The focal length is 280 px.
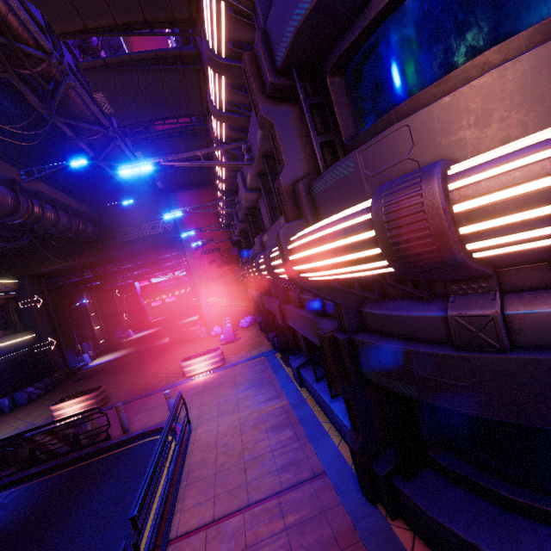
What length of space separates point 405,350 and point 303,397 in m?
6.38

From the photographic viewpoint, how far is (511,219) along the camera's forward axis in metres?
1.77

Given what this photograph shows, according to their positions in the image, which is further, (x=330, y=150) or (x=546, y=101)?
(x=330, y=150)

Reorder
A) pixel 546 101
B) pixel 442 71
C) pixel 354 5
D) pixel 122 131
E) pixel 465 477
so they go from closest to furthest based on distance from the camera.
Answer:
pixel 546 101 → pixel 442 71 → pixel 354 5 → pixel 465 477 → pixel 122 131

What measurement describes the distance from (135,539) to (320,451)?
3755 mm

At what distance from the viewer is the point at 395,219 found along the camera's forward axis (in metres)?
2.19

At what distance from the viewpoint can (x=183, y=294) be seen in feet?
242

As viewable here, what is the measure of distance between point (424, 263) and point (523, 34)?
2.20 meters

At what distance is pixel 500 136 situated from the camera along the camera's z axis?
2.19m

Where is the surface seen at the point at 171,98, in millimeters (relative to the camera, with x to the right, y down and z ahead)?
(-4572, -7797, 12141)

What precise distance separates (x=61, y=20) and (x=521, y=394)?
42.0 feet

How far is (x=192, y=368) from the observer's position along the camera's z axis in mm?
14102

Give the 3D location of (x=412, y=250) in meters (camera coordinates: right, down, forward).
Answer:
(1.09, -0.19, 2.18)

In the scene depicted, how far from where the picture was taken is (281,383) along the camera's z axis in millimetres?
10320

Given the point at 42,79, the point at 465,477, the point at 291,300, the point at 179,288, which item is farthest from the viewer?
the point at 179,288

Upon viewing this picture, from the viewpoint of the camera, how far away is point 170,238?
24891 mm

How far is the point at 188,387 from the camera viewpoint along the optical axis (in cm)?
1272

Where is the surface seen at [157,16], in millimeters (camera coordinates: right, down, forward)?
(-3592, -7909, 8422)

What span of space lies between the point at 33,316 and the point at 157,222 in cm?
1277

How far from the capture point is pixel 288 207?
14.5 ft

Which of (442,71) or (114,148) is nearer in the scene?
(442,71)

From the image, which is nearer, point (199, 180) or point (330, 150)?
point (330, 150)

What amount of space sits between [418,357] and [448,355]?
344mm
